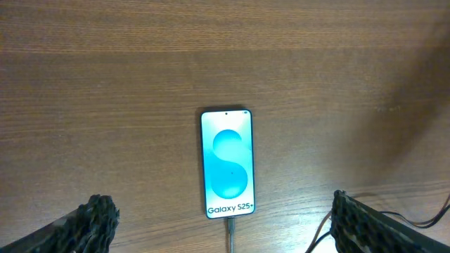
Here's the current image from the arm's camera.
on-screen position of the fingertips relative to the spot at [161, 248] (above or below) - above
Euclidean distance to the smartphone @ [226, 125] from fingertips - 0.234 m
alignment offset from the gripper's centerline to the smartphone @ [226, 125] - 0.001 m right, 0.070 m down
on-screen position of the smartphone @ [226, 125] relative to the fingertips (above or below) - above
